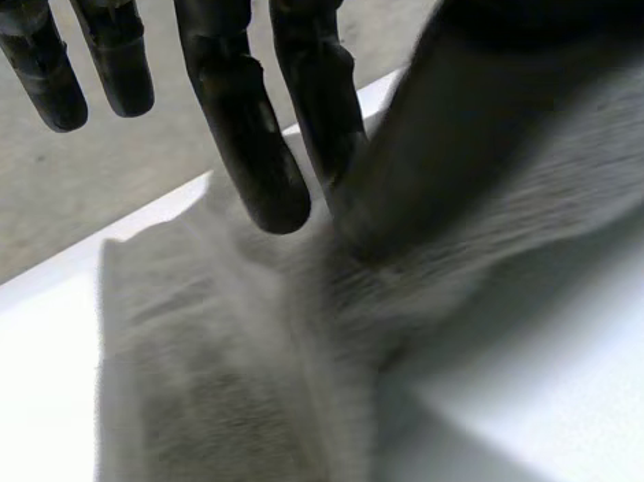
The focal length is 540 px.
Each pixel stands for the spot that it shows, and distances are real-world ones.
the point at column 265, row 22 to the point at column 174, row 117 straight line: 0.16 m.
the point at column 276, row 74 distance from lens: 0.68 m.
closest to lens, the point at column 248, row 148 or the point at column 121, row 143: The point at column 248, row 148.
